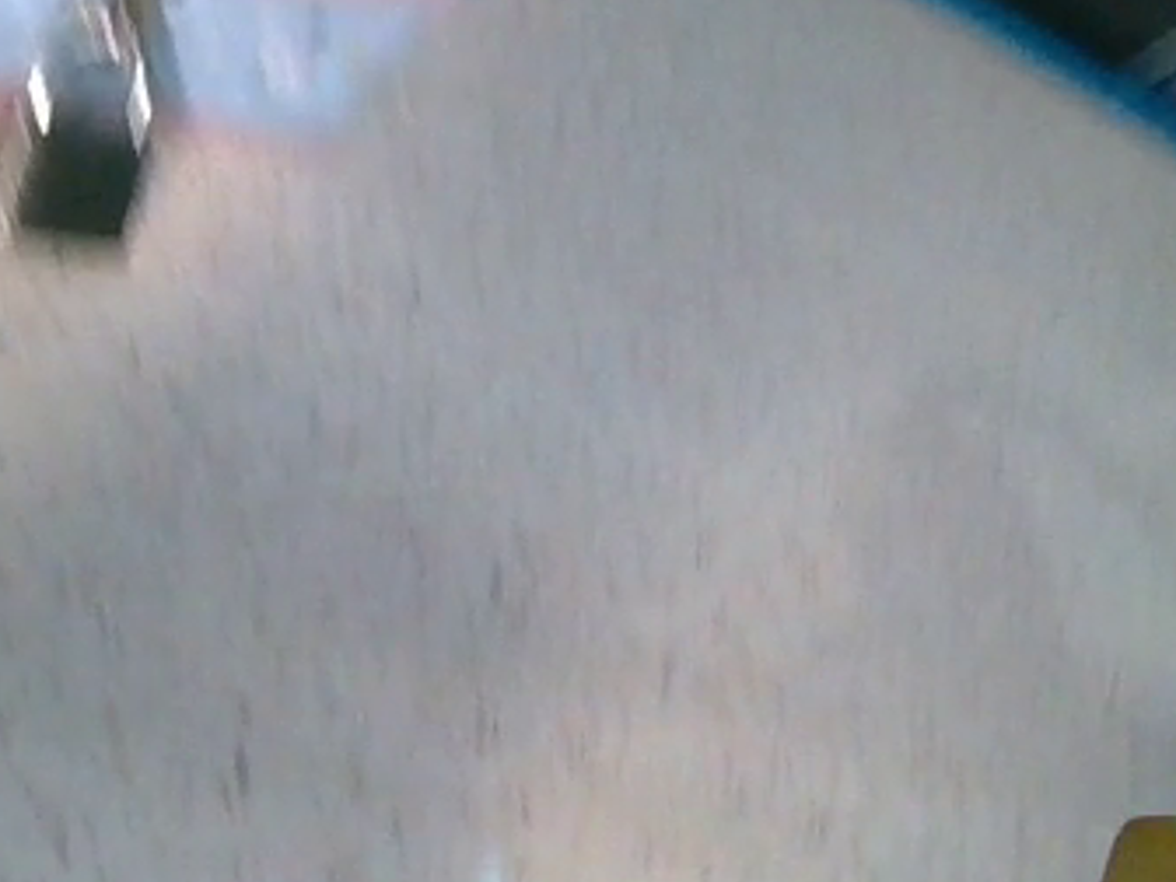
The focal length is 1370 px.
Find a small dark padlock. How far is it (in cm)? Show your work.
Pixel: (71, 162)
Edges: (26, 82), (156, 121)
Size in pixels = sqrt((156 - 26)^2 + (121 - 82)^2) = 136 px
Physical size: about 2.9 cm
Depth = focal length * physical size / size in pixels = 1370 * 2.9 / 136 = 29.2 cm
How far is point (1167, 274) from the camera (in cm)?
62.8
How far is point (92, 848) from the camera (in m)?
0.258
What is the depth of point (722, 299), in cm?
43.8
